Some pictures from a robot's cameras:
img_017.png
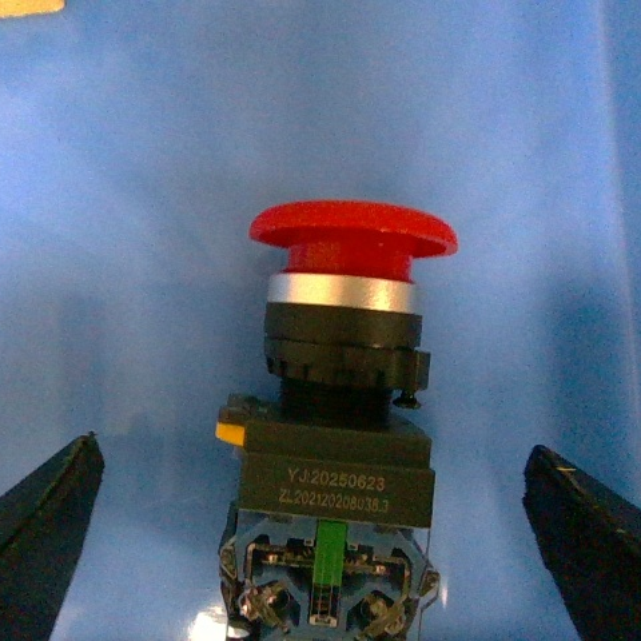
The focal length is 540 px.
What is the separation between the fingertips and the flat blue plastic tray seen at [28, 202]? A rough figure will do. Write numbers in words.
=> Eight centimetres
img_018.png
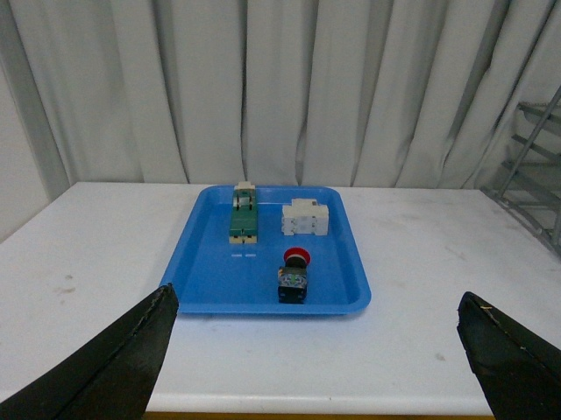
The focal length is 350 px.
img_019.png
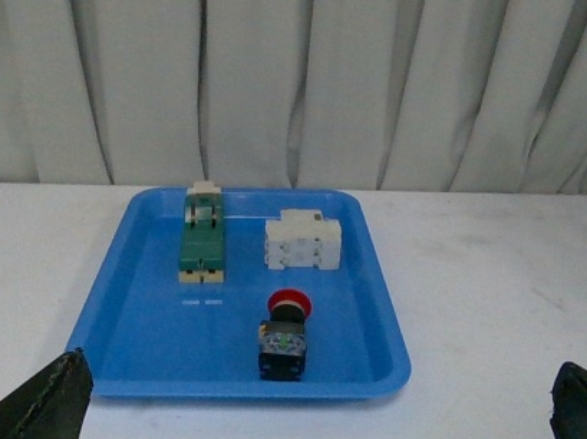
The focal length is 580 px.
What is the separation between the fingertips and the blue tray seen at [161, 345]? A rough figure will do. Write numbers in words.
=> Forty centimetres
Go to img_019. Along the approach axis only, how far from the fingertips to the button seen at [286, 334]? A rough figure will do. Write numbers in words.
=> Twenty-eight centimetres
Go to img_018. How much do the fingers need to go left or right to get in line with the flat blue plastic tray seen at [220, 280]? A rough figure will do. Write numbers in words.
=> Left: nine centimetres
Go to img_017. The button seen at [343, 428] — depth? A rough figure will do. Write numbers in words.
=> Nine centimetres
